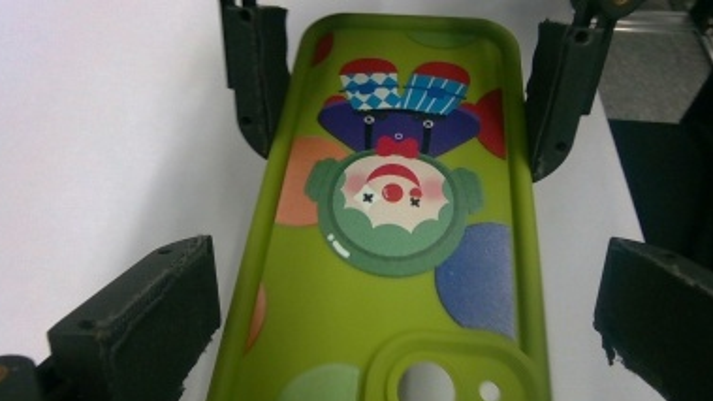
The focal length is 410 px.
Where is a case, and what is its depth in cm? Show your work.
Pixel: (396, 283)
Edges: (251, 232), (535, 232)
Size in the image = 535 - 251 = 284 px
Real size ≈ 7.2 cm
Depth = focal length · real size / size in the image = 410 · 7.2 / 284 = 10.4 cm
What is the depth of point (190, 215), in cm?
19.4
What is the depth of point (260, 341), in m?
0.092
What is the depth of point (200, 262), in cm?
8.0
